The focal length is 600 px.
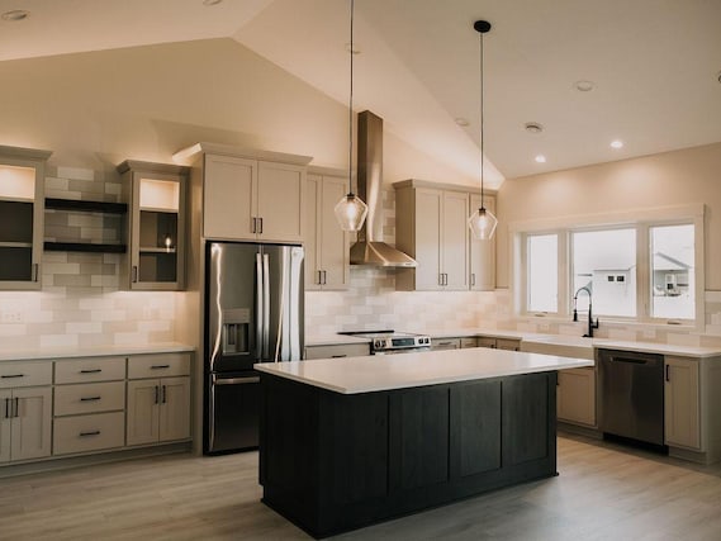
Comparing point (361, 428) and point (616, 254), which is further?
point (616, 254)

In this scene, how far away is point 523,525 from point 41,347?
3.95m

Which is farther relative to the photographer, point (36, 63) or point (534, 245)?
point (534, 245)

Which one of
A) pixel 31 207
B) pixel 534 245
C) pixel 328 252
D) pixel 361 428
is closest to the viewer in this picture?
pixel 361 428

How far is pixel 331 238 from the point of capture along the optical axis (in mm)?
6134

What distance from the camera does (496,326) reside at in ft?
24.4

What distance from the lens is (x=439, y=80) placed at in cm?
571

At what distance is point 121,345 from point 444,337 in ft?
10.9

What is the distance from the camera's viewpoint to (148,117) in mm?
5455

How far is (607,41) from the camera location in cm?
445

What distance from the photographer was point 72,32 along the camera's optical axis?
4511 mm

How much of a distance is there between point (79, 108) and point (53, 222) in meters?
1.02

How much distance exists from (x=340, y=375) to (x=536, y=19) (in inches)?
118

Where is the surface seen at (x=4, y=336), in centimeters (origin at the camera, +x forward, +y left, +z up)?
(479, 285, -53)

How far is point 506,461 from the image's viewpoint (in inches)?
167

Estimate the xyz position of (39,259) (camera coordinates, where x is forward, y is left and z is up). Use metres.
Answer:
(4.67, 2.50, 0.09)

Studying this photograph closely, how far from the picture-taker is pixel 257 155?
5.37m

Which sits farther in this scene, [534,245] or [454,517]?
[534,245]

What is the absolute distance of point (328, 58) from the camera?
229 inches

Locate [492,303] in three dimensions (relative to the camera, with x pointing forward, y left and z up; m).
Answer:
(7.50, -1.64, -0.41)

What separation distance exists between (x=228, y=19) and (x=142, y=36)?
29.9 inches

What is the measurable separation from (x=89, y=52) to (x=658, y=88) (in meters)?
4.77

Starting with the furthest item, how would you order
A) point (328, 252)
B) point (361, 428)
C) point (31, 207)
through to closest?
point (328, 252), point (31, 207), point (361, 428)
